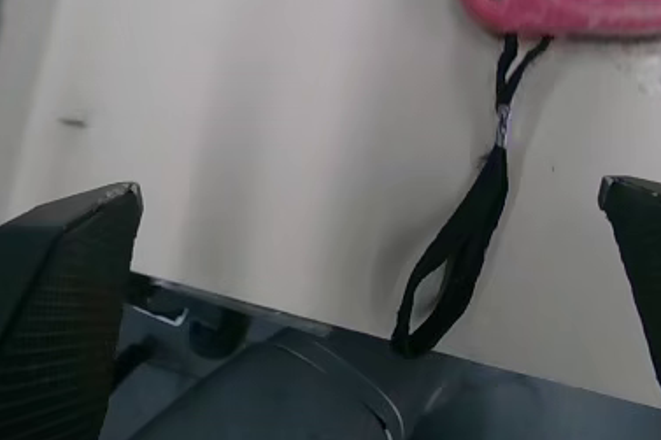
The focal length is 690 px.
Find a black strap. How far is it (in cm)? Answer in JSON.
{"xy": [460, 248], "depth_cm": 14.7}
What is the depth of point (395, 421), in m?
0.340
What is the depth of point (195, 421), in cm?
27.5
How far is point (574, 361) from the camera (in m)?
0.146
